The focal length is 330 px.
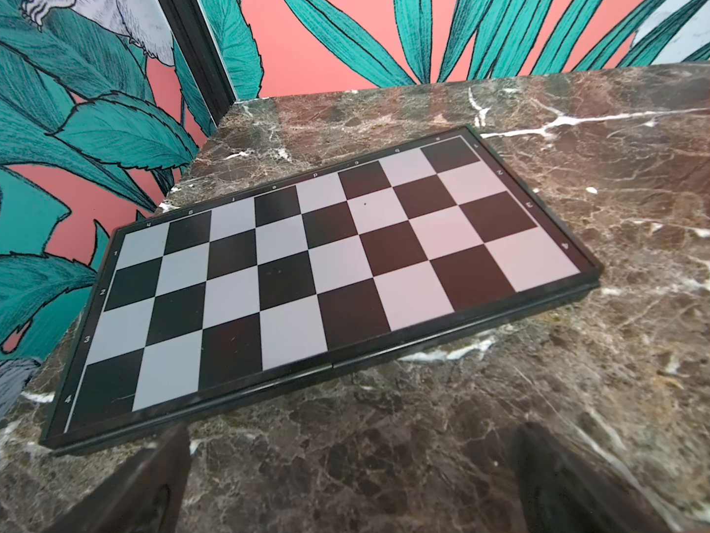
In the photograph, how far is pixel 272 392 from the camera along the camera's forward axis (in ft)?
0.550

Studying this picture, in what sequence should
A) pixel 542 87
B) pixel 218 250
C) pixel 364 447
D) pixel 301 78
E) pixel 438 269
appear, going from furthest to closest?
pixel 301 78 > pixel 542 87 > pixel 218 250 > pixel 438 269 > pixel 364 447

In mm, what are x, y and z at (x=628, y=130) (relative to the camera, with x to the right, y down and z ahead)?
(218, -102, 264)

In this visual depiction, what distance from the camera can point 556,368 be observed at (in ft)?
0.543

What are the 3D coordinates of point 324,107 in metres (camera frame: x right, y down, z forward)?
(-0.037, -0.173, 0.375)

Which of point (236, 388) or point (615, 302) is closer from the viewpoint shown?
point (236, 388)

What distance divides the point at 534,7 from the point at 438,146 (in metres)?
0.226

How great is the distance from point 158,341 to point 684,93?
44.0 centimetres

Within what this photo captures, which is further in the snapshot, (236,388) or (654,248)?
(654,248)

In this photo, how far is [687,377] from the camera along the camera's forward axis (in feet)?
0.507

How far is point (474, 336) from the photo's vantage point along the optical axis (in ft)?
0.599

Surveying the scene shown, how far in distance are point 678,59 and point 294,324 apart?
0.475 m

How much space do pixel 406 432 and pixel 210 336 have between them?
108 mm

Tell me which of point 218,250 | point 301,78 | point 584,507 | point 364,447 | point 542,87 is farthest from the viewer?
point 301,78

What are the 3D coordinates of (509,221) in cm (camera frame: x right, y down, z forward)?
(8.8, -2.5, 19.0)

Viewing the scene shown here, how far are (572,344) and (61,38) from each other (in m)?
0.423

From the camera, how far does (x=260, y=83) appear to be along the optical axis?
42.1 centimetres

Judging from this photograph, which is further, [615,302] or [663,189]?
[663,189]

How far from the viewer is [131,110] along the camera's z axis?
12.74 inches

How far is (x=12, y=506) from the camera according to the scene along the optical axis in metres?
0.162

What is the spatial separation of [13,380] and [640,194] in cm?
45.7

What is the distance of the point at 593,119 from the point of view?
0.281 meters

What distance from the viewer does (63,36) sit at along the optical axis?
263 mm
